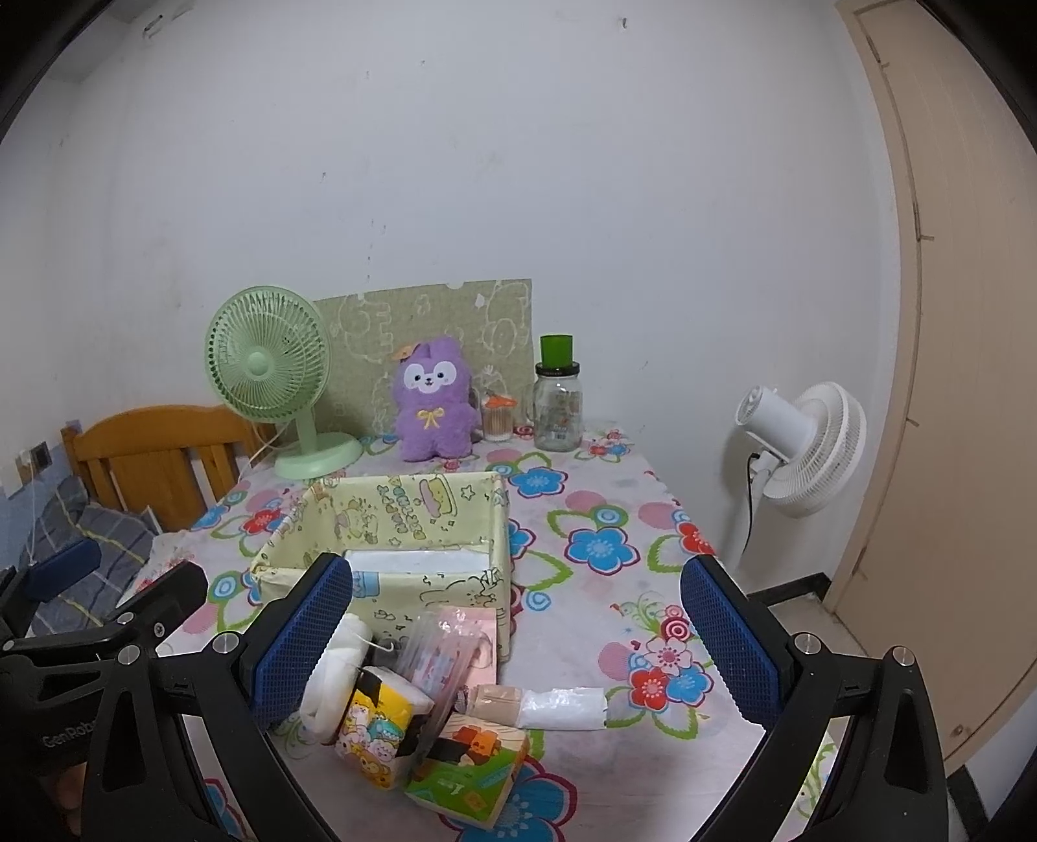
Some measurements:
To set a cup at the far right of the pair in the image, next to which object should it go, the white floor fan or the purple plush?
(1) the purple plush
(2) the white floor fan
2
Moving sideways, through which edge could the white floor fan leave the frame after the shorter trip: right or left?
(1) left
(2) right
2
